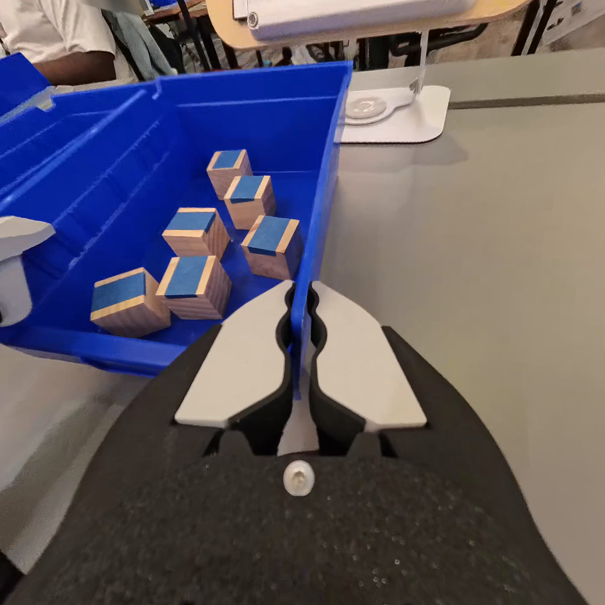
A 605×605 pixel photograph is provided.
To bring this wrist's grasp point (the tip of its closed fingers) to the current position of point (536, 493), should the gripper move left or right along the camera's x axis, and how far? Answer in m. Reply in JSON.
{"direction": "right", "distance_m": 0.120}

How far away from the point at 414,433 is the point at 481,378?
137 mm

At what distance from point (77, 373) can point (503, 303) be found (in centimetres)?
35.3

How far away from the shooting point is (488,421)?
150 mm

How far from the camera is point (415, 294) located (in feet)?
0.677

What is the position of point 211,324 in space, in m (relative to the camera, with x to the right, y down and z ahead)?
(-0.076, 0.018, 0.213)

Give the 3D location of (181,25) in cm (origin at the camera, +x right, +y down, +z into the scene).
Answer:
(-123.5, -283.9, 260.1)

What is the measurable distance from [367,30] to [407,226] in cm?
19.4

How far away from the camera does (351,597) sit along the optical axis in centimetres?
3.7

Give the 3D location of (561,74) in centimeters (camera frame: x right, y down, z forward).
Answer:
(36.4, -32.0, 35.6)

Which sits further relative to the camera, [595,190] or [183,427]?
[595,190]

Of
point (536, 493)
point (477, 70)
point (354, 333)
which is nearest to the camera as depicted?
point (354, 333)

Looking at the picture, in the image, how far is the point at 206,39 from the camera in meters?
2.236

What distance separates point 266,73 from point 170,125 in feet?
0.397

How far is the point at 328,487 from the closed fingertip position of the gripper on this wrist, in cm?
10.6

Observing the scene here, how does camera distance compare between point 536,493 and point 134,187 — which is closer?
point 536,493

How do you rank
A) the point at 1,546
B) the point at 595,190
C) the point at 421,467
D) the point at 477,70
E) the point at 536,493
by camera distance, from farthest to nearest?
the point at 477,70
the point at 595,190
the point at 1,546
the point at 536,493
the point at 421,467

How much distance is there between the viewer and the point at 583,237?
0.679 ft

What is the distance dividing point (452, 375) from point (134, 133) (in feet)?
1.145

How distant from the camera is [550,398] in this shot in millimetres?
151

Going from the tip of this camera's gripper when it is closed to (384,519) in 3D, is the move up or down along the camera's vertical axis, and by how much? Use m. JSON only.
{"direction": "down", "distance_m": 0.047}

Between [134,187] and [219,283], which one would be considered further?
[134,187]

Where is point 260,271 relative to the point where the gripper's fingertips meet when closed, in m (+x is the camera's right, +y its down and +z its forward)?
(-0.037, -0.018, 0.085)

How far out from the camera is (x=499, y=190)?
25.4cm

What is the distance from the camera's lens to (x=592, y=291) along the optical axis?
0.596 ft

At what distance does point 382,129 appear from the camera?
13.93 inches

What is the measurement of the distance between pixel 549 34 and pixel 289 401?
2502 millimetres
